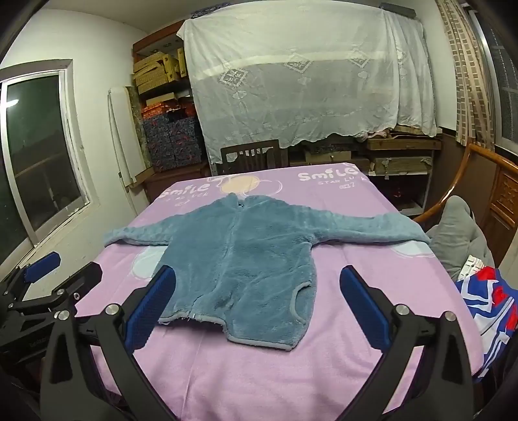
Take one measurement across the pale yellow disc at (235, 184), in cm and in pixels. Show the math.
True span ≈ 18.8 cm
Endpoints: (220, 186), (259, 182)
Span in the image = √((259 − 220)² + (186 − 182)²) = 39 px
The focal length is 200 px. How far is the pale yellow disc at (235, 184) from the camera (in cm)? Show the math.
Distance from the camera = focal length × true span ÷ span in the image = 200 × 18.8 ÷ 39 = 96.4 cm
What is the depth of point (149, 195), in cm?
163.2
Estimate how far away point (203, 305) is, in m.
0.271
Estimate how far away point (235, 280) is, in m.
0.363
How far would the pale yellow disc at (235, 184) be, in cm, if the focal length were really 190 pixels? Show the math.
Distance from the camera = focal length × true span ÷ span in the image = 190 × 18.8 ÷ 39 = 91.6 cm
